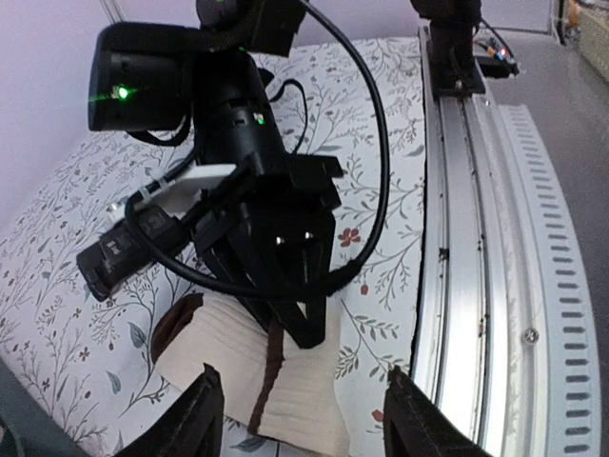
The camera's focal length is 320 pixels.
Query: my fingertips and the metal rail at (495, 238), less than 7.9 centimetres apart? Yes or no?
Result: No
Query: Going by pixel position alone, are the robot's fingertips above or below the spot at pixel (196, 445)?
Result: Above
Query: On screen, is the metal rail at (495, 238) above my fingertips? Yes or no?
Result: Yes
